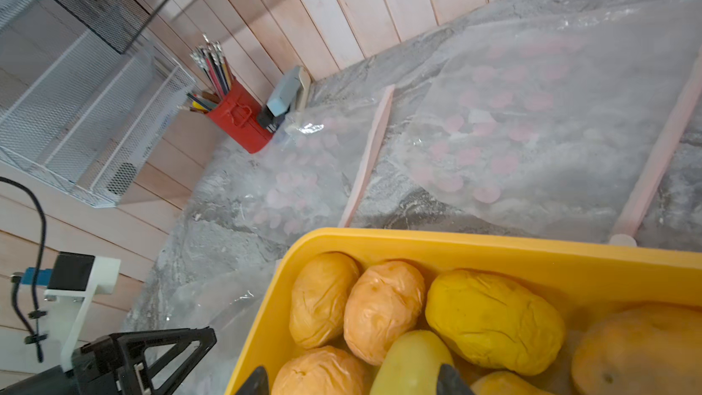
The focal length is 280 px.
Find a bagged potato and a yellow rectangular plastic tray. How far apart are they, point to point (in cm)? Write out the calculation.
Bagged potato: pixel (386, 299), depth ≈ 23.1 cm
Yellow rectangular plastic tray: pixel (591, 279), depth ≈ 17.0 cm
Difference in the image plane ≈ 12.0 cm
Depth difference = 23.1 - 17.0 = 6.1 cm
Total distance = √(difference in the image plane² + depth difference²) = √(12.0² + 6.1²) = 13.5 cm
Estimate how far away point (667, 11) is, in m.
0.27
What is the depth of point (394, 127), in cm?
41.6
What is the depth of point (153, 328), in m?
0.53
